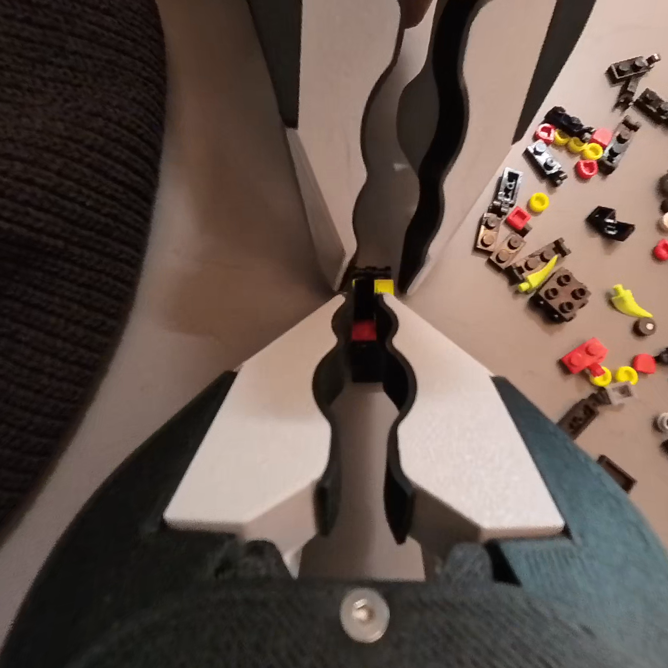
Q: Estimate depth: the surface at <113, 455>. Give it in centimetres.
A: approx. 16 cm
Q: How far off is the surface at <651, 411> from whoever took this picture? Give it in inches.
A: approx. 6 in
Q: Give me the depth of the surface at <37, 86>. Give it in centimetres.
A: approx. 14 cm
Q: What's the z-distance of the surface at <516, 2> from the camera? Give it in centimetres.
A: approx. 10 cm
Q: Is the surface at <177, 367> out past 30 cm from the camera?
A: no
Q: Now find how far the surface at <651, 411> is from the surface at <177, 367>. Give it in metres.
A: approx. 0.19 m
